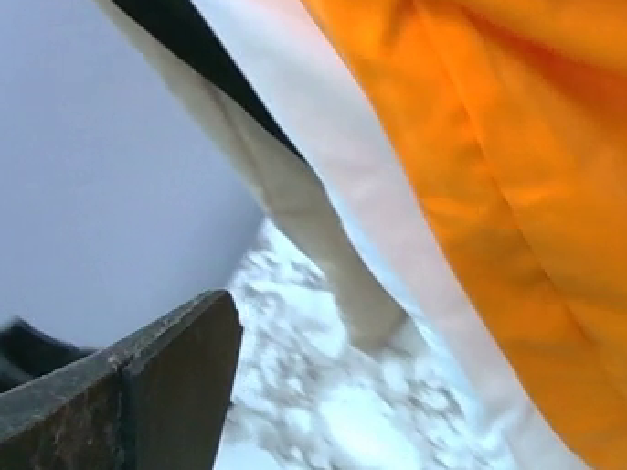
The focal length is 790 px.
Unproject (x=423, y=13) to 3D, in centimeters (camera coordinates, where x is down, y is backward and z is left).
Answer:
(-5.1, -18.1, -2.5)

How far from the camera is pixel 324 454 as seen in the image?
2.232ft

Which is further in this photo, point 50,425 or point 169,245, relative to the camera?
point 169,245

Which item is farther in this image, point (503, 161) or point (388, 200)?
point (388, 200)

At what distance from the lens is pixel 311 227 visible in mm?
534

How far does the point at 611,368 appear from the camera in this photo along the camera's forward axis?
250 millimetres

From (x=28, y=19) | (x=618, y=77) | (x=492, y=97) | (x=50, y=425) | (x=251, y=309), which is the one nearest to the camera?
(x=50, y=425)

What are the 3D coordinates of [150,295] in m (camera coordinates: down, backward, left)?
(0.063, -0.906, 0.167)

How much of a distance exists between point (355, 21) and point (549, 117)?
5.7 cm

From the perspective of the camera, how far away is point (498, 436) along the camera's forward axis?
40.4 cm

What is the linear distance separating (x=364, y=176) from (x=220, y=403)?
0.634 ft

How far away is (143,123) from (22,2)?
0.502 ft

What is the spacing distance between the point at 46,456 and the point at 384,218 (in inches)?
9.90

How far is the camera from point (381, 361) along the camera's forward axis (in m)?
0.677

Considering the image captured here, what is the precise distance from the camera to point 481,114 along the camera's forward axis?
189mm

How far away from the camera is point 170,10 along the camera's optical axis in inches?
14.62

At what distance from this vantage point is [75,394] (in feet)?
0.338

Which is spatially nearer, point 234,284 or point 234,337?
point 234,337

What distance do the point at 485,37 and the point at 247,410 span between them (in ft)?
2.095

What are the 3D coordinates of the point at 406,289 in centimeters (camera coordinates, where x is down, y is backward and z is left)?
(2.4, -35.6, -4.2)

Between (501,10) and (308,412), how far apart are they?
1.891ft

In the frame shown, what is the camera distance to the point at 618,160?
0.219 metres

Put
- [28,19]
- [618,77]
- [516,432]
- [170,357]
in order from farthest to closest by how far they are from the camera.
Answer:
[28,19] > [516,432] > [618,77] > [170,357]
